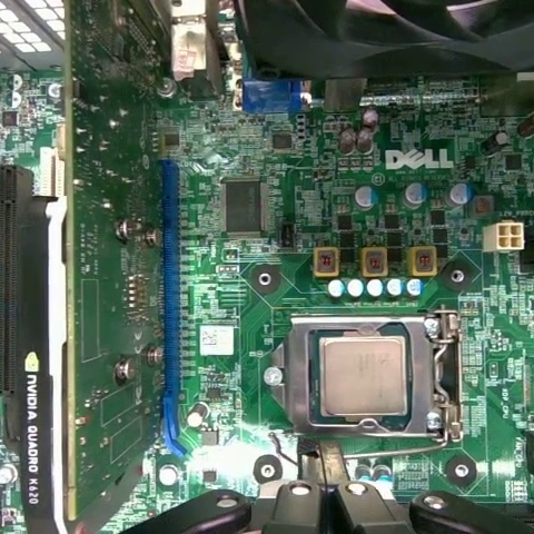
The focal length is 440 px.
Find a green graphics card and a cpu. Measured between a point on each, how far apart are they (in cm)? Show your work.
Green graphics card: at (110, 278), depth ~ 12.3 cm
Cpu: at (363, 375), depth ~ 16.6 cm
Difference across the image ~ 8.6 cm
Depth difference = 16.6 - 12.3 = 4.3 cm
Total distance = sqrt(difference across the image**2 + depth difference**2) = sqrt(8.6**2 + 4.3**2) = 9.6 cm
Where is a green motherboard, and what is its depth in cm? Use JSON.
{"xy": [487, 334], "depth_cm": 17.1}
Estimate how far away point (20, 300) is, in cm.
10.7
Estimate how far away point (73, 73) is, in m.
0.106
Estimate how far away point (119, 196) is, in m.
0.129
